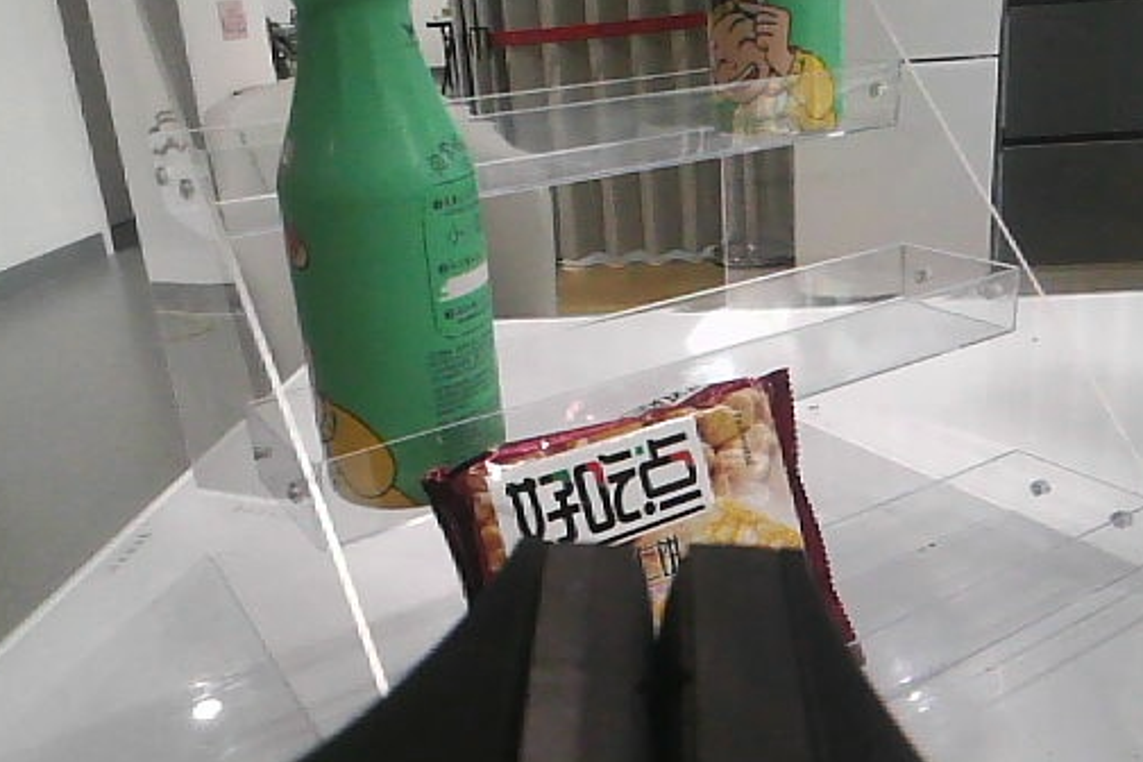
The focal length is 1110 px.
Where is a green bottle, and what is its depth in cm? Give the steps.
Pixel: (375, 178)
Opposite edges: (279, 202), (472, 170)
Apparent size = √((472 − 279)² + (202 − 170)²) = 196 px
Real size ≈ 6.3 cm
Distance from the camera = focal length × real size ÷ apparent size = 1110 × 6.3 ÷ 196 = 35.7 cm
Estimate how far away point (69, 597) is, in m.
0.547
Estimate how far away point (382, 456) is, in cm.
37.6
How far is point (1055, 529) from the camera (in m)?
0.552
